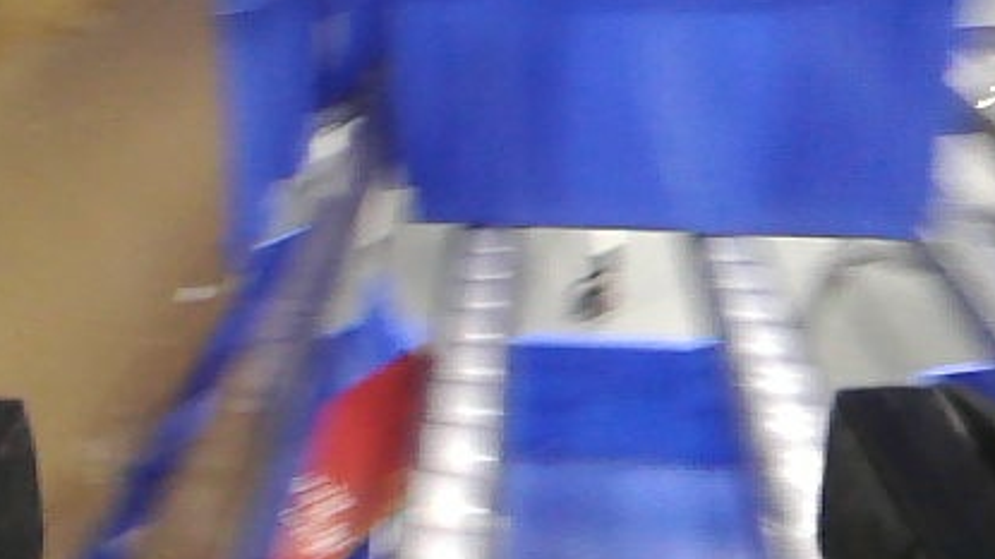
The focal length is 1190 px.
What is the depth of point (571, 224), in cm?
72.8
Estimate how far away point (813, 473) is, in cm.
47.1
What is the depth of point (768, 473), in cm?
48.5
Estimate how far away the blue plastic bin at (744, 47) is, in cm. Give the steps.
Actual span: about 31.7 cm
Endpoints: (385, 42), (949, 50)
Apparent span = sqrt((949 - 385)^2 + (50 - 42)^2) = 564 px
Depth = focal length * actual span / apparent span = 1190 * 31.7 / 564 = 66.9 cm
